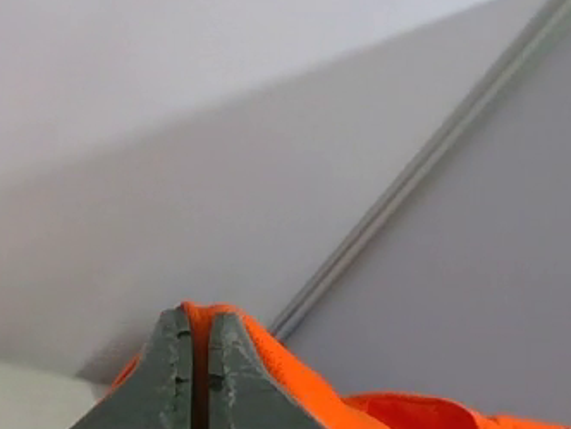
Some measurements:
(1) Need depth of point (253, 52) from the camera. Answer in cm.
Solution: Roughly 91.9 cm
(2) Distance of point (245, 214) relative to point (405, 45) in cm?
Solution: Roughly 32.0 cm
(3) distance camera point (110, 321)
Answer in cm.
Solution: Roughly 105.7 cm
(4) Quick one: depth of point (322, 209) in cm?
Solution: Roughly 114.6 cm
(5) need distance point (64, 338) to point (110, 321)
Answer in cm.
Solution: Roughly 7.1 cm
